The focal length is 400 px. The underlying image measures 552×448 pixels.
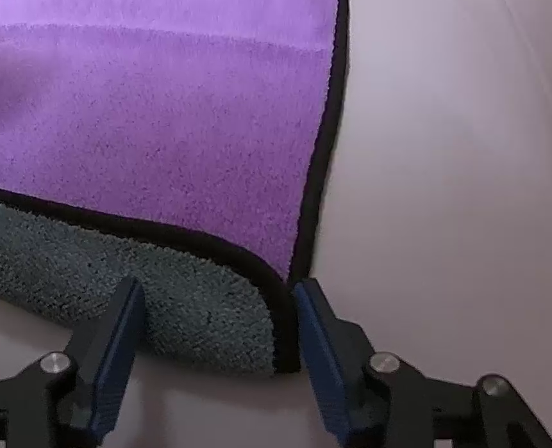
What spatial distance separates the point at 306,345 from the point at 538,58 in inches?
10.47

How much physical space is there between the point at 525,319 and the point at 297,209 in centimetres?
11.3

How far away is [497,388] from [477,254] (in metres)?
0.093

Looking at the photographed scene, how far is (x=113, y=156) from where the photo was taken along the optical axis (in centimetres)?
15.8

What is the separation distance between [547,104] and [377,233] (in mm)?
164

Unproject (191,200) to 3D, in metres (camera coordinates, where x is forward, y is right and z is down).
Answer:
(0.152, -0.033, -0.009)

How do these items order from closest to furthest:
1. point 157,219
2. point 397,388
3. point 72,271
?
point 397,388 → point 72,271 → point 157,219

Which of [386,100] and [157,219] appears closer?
[157,219]

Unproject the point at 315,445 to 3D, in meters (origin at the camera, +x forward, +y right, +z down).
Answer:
(0.119, 0.016, 0.076)

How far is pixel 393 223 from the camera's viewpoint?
0.158 meters

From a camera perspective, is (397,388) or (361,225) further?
(361,225)

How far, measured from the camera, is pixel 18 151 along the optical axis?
156mm

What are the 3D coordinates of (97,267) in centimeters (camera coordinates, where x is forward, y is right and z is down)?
(12.8, -6.2, 1.7)

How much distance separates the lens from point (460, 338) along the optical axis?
138 mm

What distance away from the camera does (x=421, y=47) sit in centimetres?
21.1

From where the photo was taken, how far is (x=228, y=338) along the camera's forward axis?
121mm

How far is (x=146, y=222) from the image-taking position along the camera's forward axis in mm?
139

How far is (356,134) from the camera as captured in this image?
0.176m

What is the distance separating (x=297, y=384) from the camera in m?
0.128

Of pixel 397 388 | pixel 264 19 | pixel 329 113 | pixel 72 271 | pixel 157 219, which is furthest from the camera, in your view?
pixel 264 19

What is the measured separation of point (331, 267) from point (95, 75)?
0.152 meters

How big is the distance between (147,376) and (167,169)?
0.274ft
